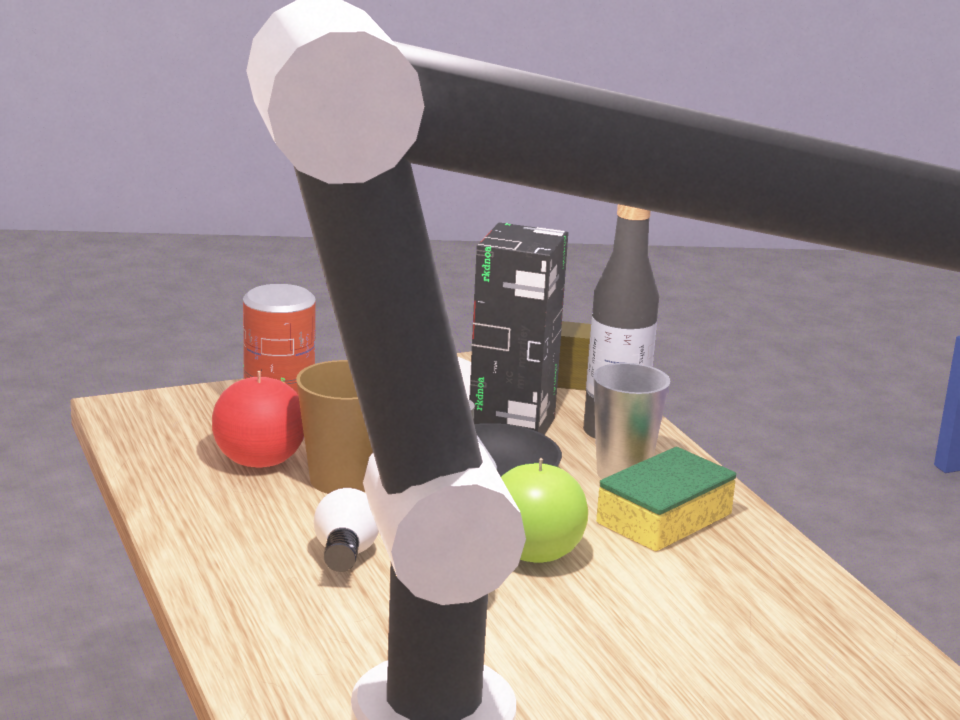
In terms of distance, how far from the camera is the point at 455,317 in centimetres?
350.0

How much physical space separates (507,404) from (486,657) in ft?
1.173

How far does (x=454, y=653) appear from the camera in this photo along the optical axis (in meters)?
1.029

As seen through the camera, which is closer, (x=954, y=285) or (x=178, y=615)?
(x=178, y=615)

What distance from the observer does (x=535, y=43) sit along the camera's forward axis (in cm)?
378.9

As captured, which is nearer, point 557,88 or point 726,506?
point 557,88

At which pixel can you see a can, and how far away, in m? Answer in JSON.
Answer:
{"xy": [278, 332], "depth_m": 1.474}

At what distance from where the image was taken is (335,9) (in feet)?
2.931

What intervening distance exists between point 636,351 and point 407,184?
612 millimetres

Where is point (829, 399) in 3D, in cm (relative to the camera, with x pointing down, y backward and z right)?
(7.7, -319.3, 68.5)

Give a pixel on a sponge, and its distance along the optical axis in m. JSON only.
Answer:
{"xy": [665, 498], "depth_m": 1.337}

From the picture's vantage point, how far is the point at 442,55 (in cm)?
90.5

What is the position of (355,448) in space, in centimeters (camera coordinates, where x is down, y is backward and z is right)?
(7.5, -137.8, -10.5)

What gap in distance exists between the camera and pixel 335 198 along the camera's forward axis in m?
0.896

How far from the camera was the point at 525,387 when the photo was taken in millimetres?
1482

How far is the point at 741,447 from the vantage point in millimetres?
2975

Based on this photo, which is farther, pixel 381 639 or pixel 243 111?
pixel 243 111

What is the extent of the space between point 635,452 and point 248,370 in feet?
1.197

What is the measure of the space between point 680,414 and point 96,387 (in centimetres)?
110.7
